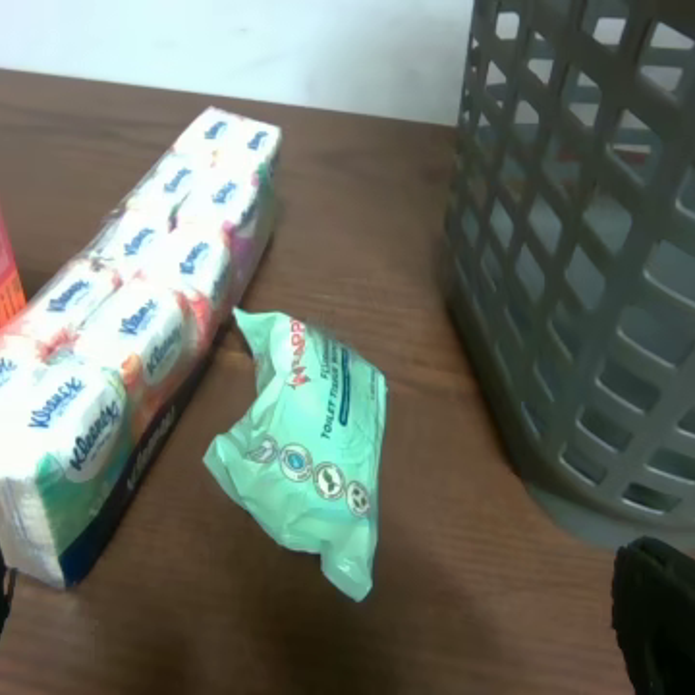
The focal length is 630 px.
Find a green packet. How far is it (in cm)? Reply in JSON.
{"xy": [294, 456], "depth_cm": 22.9}
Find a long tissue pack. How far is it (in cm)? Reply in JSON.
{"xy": [37, 433], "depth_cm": 20.0}
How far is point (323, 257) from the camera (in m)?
0.41
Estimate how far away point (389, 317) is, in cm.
37.1
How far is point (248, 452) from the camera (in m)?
0.23
